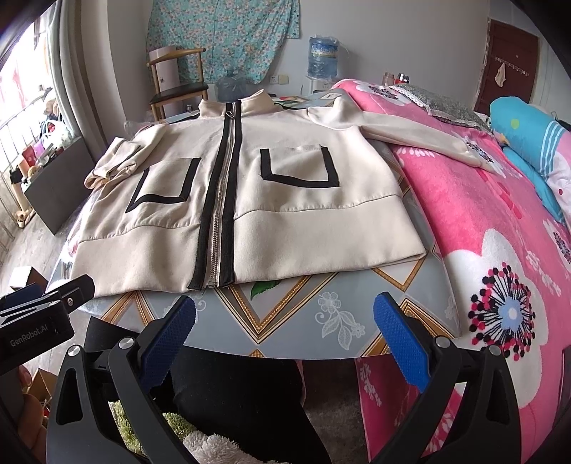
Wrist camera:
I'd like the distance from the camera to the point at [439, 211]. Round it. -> 26 centimeters.
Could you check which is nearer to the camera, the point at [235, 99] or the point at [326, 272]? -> The point at [326, 272].
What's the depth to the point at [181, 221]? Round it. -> 26 centimeters.
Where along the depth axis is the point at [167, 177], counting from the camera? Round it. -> 32 centimeters.
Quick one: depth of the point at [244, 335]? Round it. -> 18 centimeters.
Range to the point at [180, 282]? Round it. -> 21 centimeters.
